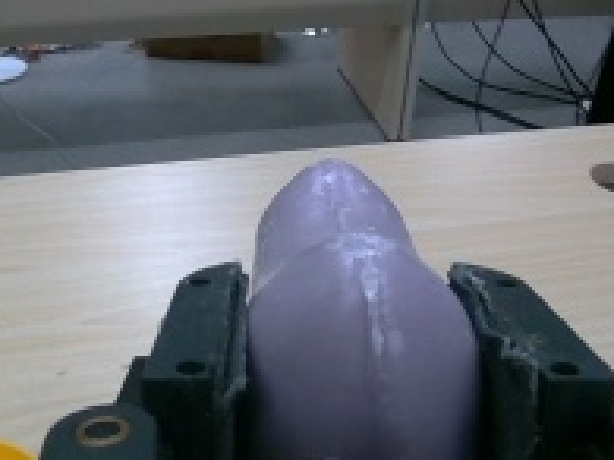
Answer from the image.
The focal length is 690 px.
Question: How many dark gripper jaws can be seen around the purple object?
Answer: There are two dark gripper jaws.

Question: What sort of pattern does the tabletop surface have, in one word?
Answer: Woodgrain

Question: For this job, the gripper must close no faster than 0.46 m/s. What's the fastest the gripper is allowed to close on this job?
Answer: 0.46 m/s

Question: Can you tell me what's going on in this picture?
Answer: A smooth purple object sits between a gripper's dark jaws above a pale tabletop, with cables and a grey floor in the background.

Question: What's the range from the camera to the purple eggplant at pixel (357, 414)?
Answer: About 74 mm

